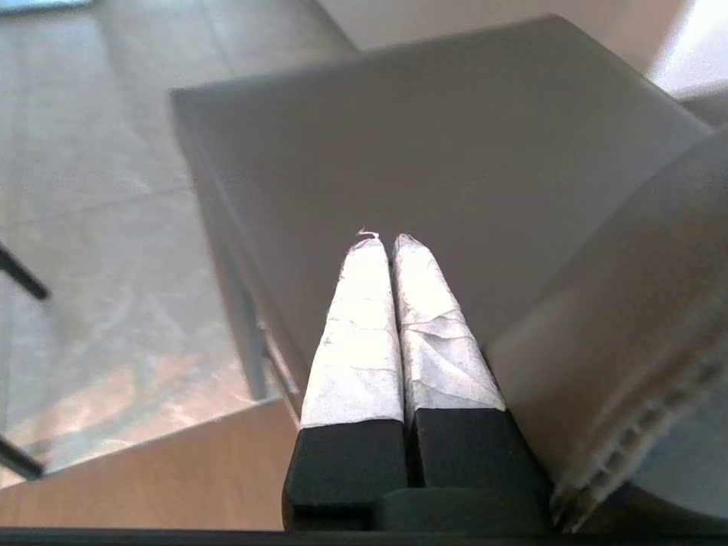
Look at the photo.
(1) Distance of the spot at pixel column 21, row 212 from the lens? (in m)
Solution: Looks like 1.121 m.
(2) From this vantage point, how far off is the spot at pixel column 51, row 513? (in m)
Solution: Depth: 0.736 m.
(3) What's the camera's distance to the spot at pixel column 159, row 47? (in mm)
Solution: Around 1615 mm.
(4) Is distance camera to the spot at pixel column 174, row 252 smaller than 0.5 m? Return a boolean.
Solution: false
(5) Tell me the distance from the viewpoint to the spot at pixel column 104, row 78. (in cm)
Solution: 149.2 cm or so.
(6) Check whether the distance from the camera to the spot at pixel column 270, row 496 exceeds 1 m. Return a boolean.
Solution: false
